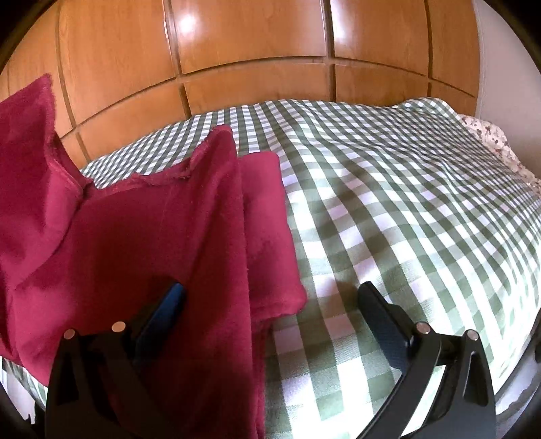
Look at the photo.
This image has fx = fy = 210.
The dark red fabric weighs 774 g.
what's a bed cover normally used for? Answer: It's laid over a bed to protect it and keep whoever is in it warm.
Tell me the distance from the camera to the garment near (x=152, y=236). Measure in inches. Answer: 5.4
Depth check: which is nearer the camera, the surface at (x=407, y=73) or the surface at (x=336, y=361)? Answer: surface at (x=336, y=361)
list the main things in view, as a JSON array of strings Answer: ["dark red fabric", "green and white checked cover", "brown wooden panelling", "black gripper fingers"]
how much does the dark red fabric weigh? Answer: 774 g
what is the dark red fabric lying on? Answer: the green and white checked cover
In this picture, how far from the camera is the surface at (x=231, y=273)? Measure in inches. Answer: 3.9
